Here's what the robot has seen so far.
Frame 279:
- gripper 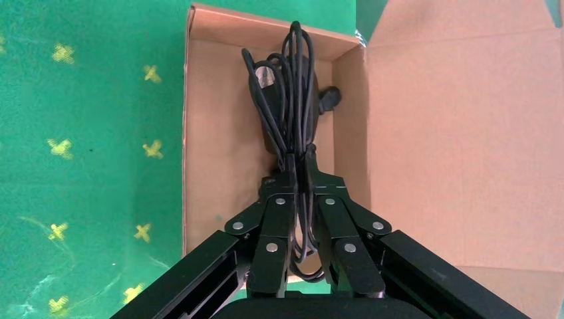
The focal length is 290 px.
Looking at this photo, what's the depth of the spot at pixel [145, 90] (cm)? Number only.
25.3
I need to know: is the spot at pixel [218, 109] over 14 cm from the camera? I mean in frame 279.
yes
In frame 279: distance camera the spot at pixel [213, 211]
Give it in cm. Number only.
27.1
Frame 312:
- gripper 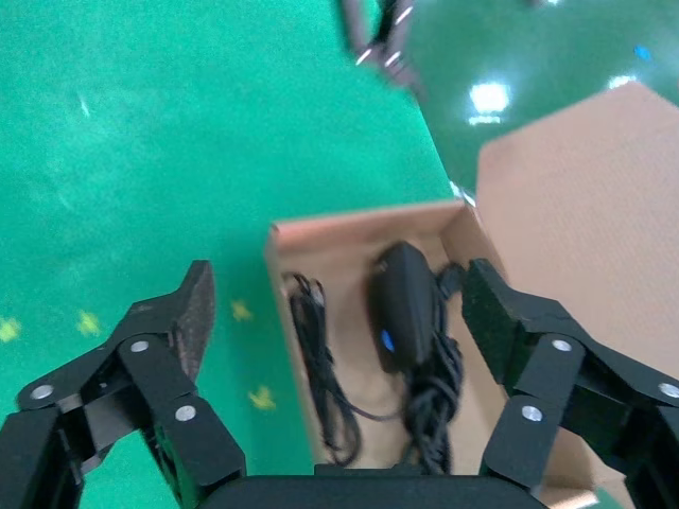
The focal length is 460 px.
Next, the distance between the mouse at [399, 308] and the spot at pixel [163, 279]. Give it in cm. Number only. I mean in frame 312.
17.8
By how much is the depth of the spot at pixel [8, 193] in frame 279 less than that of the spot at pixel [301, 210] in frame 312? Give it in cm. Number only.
20.0
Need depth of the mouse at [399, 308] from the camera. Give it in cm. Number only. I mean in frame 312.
35.2
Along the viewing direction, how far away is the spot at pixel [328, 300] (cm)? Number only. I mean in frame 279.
6.7
